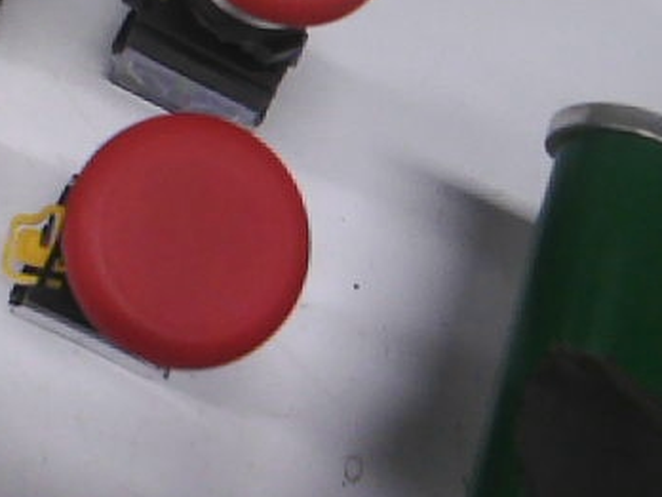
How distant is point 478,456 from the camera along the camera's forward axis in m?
0.17

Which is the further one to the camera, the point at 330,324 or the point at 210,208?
the point at 330,324

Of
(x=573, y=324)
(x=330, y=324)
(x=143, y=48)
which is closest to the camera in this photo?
(x=573, y=324)

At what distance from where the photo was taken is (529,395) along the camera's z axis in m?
0.11

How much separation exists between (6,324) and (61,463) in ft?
0.10

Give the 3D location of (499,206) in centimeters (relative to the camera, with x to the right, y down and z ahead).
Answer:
(4.3, -1.1, 24.6)

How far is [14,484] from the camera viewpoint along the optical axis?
194 mm

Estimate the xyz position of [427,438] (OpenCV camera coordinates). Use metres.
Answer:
(0.022, 0.045, 0.229)

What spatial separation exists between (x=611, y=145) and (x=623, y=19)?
0.350 ft

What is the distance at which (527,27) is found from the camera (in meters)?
0.26

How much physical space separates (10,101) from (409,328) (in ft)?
0.36

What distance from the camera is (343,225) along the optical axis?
0.23m

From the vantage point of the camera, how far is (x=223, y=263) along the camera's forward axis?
0.14 meters

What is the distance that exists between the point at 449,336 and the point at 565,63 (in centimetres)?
8.3

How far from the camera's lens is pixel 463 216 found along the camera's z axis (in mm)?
242

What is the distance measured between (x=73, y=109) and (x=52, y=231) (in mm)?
53

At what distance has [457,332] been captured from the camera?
23.6 centimetres

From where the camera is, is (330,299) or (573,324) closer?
(573,324)

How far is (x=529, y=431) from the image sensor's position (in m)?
0.11

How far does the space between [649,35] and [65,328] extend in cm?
18.2

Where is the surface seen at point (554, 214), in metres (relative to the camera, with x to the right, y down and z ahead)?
(0.041, -0.007, 0.180)

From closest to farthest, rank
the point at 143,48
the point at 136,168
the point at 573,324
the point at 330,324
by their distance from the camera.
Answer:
the point at 136,168, the point at 573,324, the point at 143,48, the point at 330,324

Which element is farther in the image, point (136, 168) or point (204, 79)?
point (204, 79)
